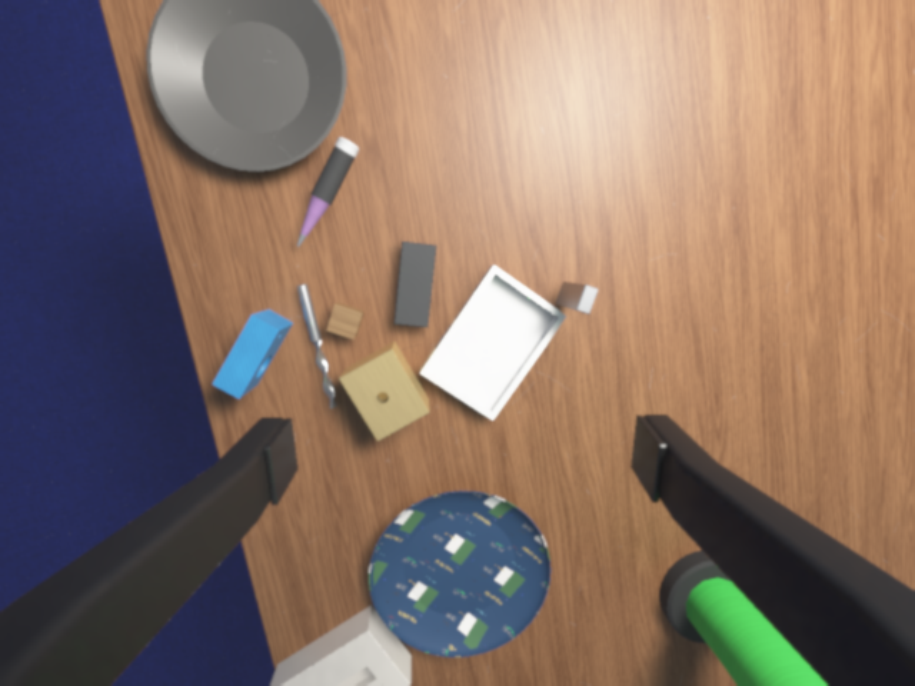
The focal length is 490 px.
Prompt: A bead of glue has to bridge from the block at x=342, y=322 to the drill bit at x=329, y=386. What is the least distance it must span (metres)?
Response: Roughly 0.009 meters

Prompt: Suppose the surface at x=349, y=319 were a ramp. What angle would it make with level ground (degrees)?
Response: Roughly 1°

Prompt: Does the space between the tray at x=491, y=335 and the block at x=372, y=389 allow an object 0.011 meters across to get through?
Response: No

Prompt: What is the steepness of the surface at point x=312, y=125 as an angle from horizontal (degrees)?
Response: Roughly 32°

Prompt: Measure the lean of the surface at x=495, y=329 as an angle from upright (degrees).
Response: Roughly 90°

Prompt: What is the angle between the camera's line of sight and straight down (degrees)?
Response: Roughly 10°

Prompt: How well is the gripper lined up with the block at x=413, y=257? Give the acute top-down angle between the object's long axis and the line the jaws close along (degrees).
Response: Roughly 83°

